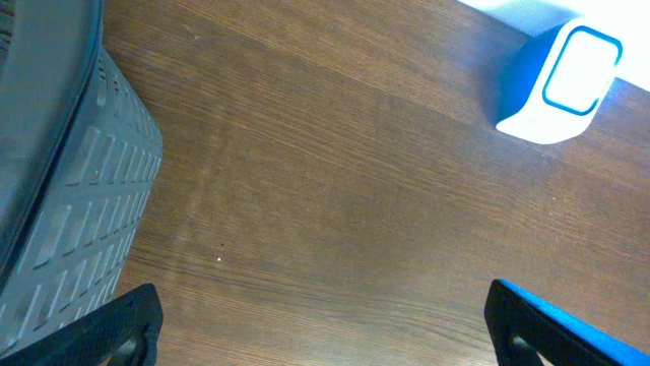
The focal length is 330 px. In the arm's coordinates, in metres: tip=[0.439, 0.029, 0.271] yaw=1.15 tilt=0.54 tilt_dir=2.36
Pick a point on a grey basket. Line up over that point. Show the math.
Grey basket: pixel (88, 202)
Spot straight below the gripper: (273, 224)
Gap right in the image: about -0.104 m
Gap up in the image: about 0.026 m
Image right, in the arm's axes = (cos(yaw), sin(yaw)) = (cos(1.15), sin(1.15)) = (0.408, 0.913)
Image up, in the arm's axes = (-sin(yaw), cos(yaw)) = (-0.913, 0.408)
Move = gap right * image right + gap up * image up = -0.104 * (0.408, 0.913) + 0.026 * (-0.913, 0.408) = (-0.066, -0.084) m
Target = tip + move = (0.439, 0.029) + (-0.066, -0.084) = (0.373, -0.055) m
Distance to move = sqrt((-0.066)^2 + (-0.084)^2) = 0.107 m
Lined up already (within 0.02 m)? 0.107 >= 0.02, so no
